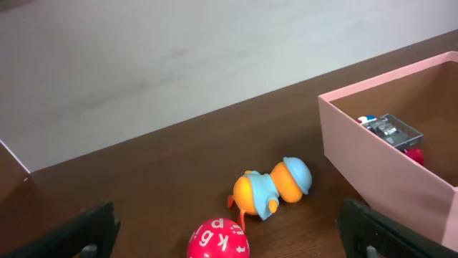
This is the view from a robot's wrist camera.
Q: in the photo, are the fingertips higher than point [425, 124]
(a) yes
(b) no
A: b
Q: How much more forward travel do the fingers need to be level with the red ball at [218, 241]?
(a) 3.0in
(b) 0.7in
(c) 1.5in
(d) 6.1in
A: a
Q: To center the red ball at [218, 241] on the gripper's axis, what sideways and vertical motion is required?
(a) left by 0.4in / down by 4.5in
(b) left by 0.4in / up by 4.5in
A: a
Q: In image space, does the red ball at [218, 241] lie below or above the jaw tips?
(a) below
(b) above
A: a
